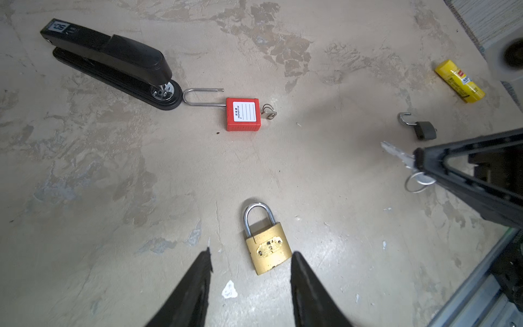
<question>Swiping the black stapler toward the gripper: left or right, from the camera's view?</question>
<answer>Right.</answer>
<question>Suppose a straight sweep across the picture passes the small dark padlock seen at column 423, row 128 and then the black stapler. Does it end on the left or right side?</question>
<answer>Left.</answer>
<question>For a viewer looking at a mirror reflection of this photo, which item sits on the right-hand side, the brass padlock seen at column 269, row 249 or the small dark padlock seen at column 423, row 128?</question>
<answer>The brass padlock.</answer>
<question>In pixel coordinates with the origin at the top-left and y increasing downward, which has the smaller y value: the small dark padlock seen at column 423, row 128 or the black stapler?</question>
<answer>The black stapler.</answer>
